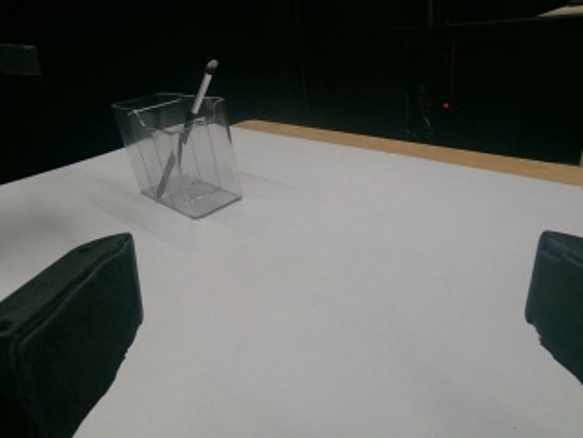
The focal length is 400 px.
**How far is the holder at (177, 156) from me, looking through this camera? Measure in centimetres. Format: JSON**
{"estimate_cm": 35.7}

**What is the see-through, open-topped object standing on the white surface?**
It is a clear plastic holder.

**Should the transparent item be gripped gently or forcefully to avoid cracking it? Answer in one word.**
Gently

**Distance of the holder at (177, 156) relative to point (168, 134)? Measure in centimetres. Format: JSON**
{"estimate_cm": 2.1}

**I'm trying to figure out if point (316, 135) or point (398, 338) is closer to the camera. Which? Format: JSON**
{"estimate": "point (398, 338)"}

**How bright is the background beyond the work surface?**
Very dark, almost black

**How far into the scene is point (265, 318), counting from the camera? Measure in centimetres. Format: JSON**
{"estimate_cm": 24.4}

